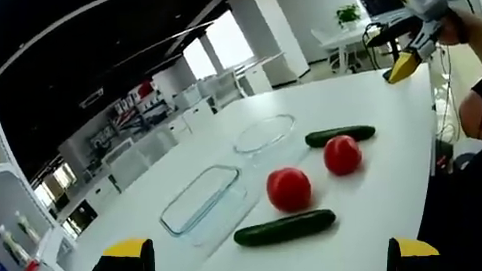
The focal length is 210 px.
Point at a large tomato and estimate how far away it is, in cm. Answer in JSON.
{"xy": [288, 184], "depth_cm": 31.5}
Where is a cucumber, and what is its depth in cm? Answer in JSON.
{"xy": [299, 225], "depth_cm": 27.3}
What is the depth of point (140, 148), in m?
1.055
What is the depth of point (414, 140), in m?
0.324
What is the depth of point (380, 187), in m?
0.285
